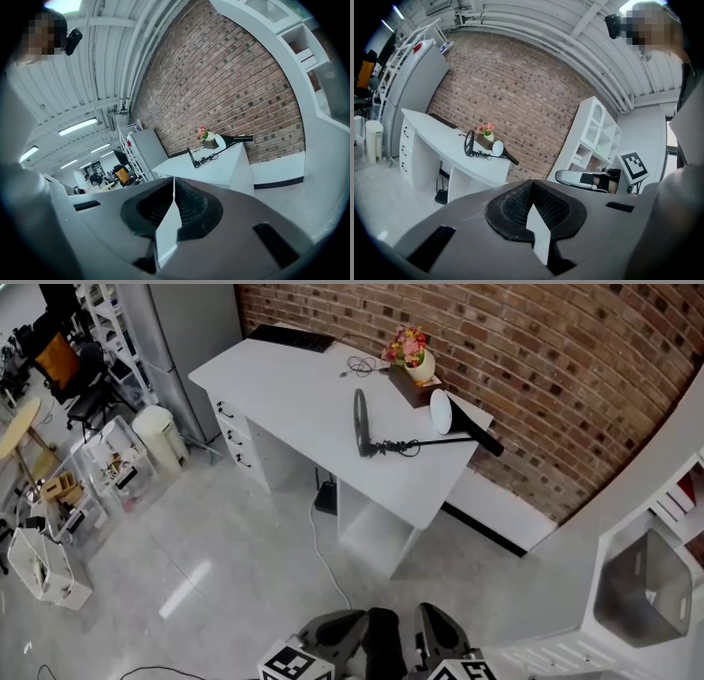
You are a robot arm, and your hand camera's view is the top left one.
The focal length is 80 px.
Compared with the lamp at (220, 141), pixel (126, 149) is farther from the lens by 185cm.
Pixel (183, 108) has a depth from the camera of 112cm.
Pixel (155, 156) has a depth from the camera of 166cm.
The distance of the lamp at (220, 141) from pixel (124, 180) is about 312cm.
